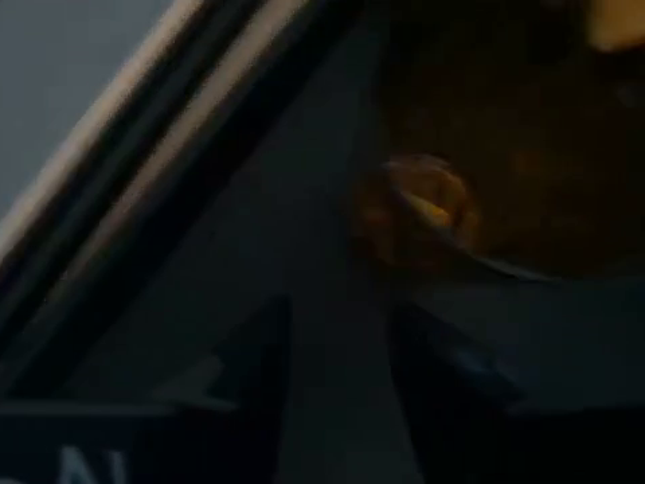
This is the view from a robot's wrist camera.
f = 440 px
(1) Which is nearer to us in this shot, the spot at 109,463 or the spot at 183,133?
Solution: the spot at 109,463
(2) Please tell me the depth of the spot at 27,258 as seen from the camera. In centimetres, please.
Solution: 17.3 cm
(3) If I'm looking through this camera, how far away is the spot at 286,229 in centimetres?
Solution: 20.8 cm
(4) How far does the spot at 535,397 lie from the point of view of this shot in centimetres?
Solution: 6.2 cm
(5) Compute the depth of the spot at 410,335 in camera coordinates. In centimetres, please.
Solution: 8.9 cm
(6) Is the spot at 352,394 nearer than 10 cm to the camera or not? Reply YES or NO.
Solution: NO
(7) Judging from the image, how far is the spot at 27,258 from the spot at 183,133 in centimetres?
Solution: 8.3 cm
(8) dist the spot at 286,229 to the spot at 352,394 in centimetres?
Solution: 8.1 cm
